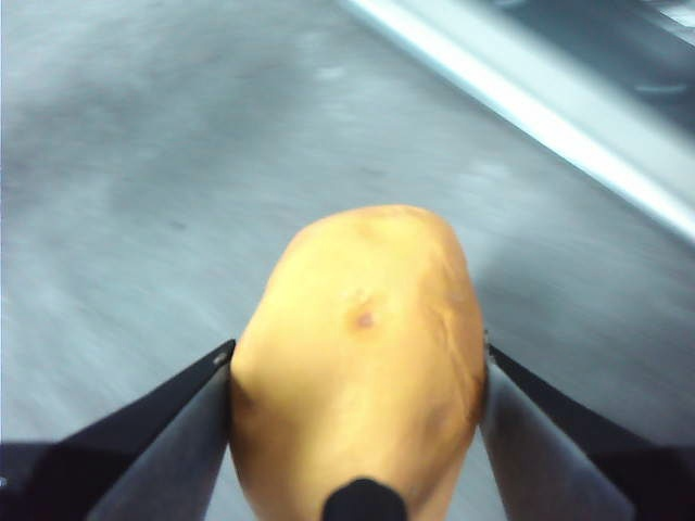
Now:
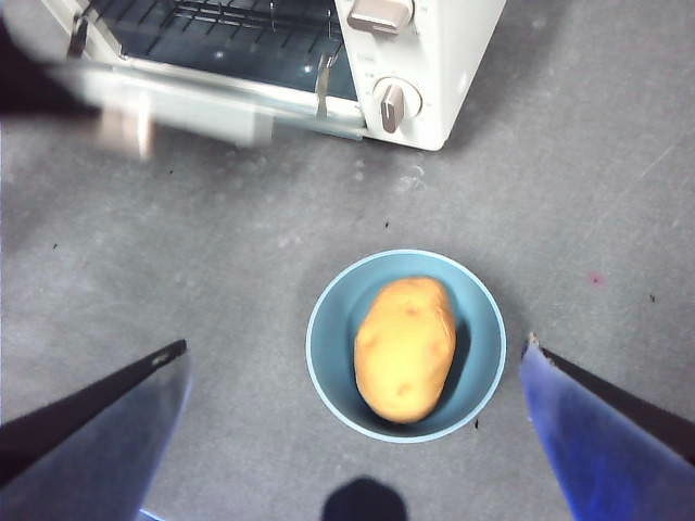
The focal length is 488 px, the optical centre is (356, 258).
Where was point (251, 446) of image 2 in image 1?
out of view
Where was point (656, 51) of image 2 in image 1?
out of view
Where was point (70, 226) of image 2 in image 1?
[199, 201]
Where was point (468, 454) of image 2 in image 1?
out of view
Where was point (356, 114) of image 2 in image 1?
out of view
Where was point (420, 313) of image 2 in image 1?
moved
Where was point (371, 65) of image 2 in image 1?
out of view
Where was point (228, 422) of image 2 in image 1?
out of view
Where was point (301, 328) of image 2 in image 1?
out of view
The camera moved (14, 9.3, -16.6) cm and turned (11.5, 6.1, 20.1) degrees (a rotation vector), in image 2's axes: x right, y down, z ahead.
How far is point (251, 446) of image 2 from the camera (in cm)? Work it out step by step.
Match in image 1: out of view, so can't triangulate
Estimated depth ≈ 33.9 cm
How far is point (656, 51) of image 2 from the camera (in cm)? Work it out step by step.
Match in image 1: out of view, so can't triangulate
Estimated depth ≈ 43.4 cm
